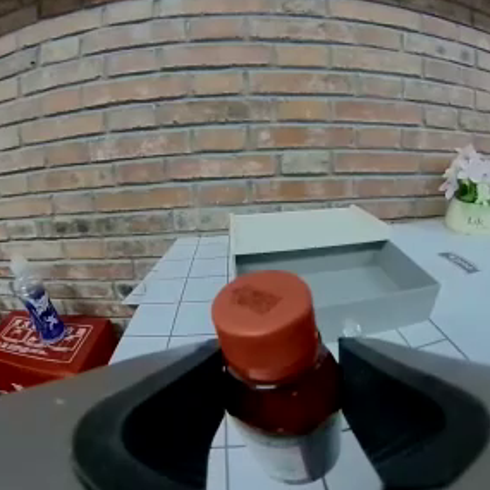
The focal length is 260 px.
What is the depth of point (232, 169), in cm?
55.5
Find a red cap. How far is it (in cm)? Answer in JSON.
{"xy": [263, 320], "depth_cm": 6.7}
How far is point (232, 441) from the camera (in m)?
0.166
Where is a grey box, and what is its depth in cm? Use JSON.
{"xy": [367, 284], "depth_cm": 36.9}
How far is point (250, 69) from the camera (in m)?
0.501
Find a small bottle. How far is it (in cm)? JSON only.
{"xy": [279, 368], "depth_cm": 6.7}
